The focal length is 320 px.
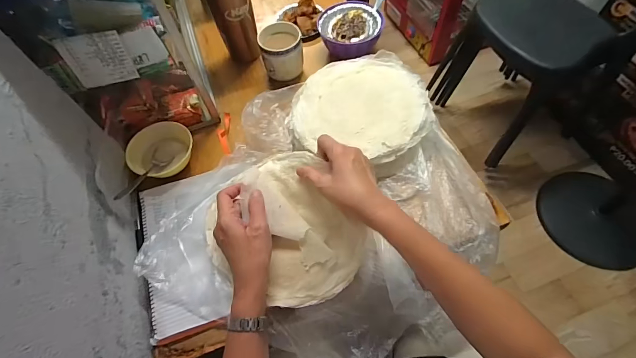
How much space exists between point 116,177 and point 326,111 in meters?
0.368

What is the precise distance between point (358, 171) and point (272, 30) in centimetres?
40.4

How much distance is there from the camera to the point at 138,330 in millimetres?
443

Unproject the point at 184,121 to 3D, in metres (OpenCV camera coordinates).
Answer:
(-0.259, -0.112, 0.630)

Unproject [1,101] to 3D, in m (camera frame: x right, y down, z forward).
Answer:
(-0.337, -0.082, 0.344)

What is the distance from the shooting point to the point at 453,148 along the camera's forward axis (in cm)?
53.7

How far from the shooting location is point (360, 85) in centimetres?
60.4

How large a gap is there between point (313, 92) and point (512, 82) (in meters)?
1.434

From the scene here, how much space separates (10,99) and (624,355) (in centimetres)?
157.6

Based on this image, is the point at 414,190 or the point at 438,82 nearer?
the point at 414,190

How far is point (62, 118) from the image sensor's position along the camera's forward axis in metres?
0.448

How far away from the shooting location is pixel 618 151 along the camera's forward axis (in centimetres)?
126.1

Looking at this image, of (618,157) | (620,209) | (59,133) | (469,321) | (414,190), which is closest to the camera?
(469,321)

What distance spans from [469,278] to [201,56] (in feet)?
2.362

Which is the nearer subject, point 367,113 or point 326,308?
point 326,308

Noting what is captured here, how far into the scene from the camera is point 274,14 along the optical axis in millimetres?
815

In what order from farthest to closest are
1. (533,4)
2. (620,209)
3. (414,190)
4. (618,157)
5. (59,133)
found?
(618,157)
(620,209)
(533,4)
(414,190)
(59,133)

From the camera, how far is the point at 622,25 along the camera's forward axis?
3.682 ft

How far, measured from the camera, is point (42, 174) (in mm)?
363

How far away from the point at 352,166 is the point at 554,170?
4.314 ft

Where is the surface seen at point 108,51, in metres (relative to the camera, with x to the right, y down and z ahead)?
(-0.307, -0.187, 0.475)

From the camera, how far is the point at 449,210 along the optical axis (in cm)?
52.0

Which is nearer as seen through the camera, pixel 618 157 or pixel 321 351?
pixel 321 351
